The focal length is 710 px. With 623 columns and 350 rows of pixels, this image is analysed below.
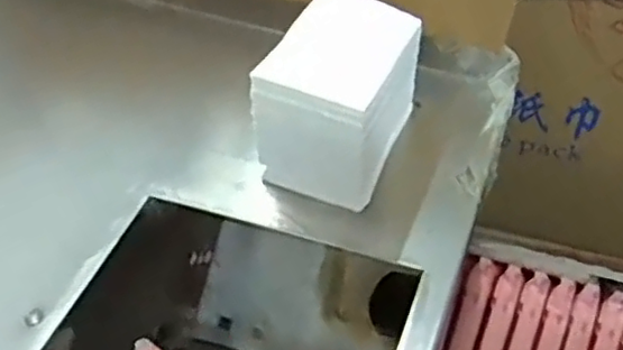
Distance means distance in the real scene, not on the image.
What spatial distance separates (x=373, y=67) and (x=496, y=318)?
17.7 cm

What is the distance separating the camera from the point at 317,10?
0.435 metres

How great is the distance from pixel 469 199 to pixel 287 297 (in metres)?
0.183

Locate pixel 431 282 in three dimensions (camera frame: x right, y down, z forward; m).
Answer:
(0.071, 0.063, 0.414)

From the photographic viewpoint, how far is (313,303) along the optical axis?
55.1 centimetres

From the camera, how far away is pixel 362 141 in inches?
15.66

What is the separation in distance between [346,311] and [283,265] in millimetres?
60

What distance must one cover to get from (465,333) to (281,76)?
19.8cm

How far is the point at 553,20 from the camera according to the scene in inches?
22.58

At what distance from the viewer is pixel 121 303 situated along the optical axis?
1.719ft

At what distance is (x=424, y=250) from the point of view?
0.426 meters

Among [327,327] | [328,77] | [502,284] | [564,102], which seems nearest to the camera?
[328,77]

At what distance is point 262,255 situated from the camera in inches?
22.29

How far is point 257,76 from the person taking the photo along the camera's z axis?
1.309 feet

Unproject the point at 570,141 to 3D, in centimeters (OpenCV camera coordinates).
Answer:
(25.0, -3.2, 65.6)

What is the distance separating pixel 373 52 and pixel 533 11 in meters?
0.229

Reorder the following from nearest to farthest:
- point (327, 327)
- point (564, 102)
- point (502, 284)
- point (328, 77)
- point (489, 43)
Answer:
point (328, 77), point (502, 284), point (489, 43), point (327, 327), point (564, 102)

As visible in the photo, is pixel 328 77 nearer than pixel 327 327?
Yes

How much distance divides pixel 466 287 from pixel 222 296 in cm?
21.2

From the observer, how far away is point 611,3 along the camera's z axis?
1.760ft

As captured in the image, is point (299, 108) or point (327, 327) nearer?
point (299, 108)

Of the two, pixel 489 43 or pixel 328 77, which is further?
pixel 489 43

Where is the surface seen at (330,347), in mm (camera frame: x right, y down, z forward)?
(16, 130, 547)
